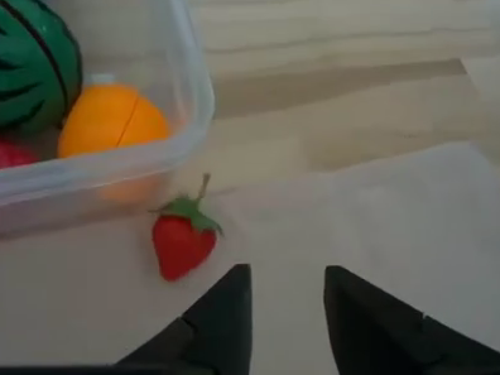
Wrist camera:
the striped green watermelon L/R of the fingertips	left
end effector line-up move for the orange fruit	7.1 centimeters left / 3.4 centimeters up
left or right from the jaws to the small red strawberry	left
